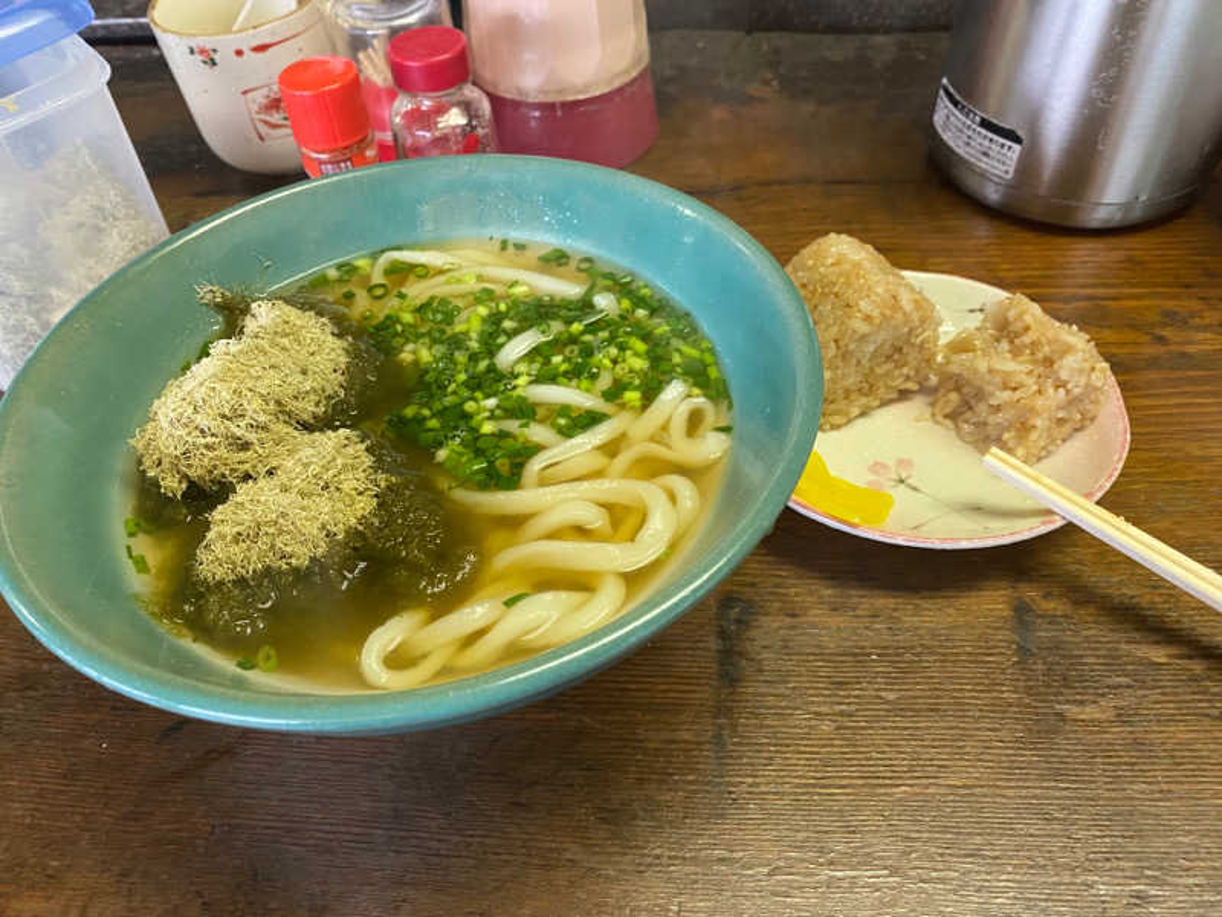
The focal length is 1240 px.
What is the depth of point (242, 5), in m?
0.684
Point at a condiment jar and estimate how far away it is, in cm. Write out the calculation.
Pixel: (437, 97)
Endpoints: (417, 29), (454, 153)
Span in the image = √((454 - 417)² + (153 - 29)²) = 129 px
Physical span ≈ 6.5 cm
Distance from the camera = focal length × physical span / span in the image = 1240 × 6.5 / 129 = 62.5 cm
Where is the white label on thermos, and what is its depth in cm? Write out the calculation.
Pixel: (975, 135)
Endpoints: (937, 101), (1013, 168)
Span in the image = √((1013 - 937)² + (168 - 101)²) = 101 px
Physical span ≈ 5.2 cm
Distance from the camera = focal length × physical span / span in the image = 1240 × 5.2 / 101 = 63.8 cm
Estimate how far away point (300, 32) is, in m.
0.637
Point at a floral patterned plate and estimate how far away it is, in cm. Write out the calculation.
Pixel: (952, 463)
Endpoints: (790, 500), (1126, 448)
Span in the image = √((1126 - 790)² + (500 - 448)²) = 340 px
Physical span ≈ 14.3 cm
Distance from the camera = focal length × physical span / span in the image = 1240 × 14.3 / 340 = 52.2 cm
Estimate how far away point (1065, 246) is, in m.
0.631
